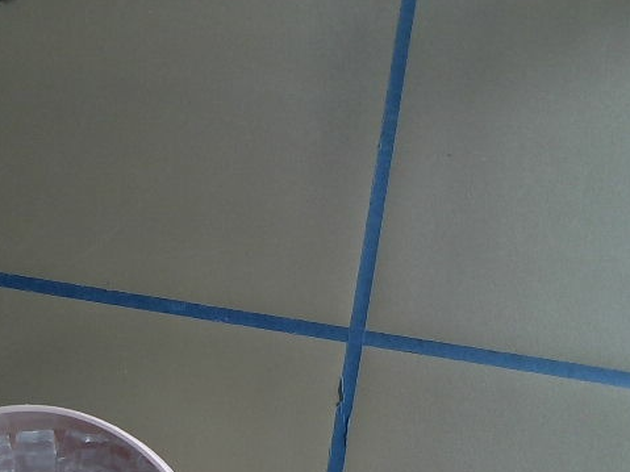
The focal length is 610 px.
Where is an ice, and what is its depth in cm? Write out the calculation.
Position in the image: (34, 450)
Edge pixels: (15, 455), (55, 455)
Span in the image = 55 - 15 = 40 px
Real span ≈ 2.4 cm
Depth = focal length × real span / span in the image = 610 × 2.4 / 40 = 36.6 cm
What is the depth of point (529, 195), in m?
0.408
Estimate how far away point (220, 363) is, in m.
0.409
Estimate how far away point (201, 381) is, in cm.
40.9
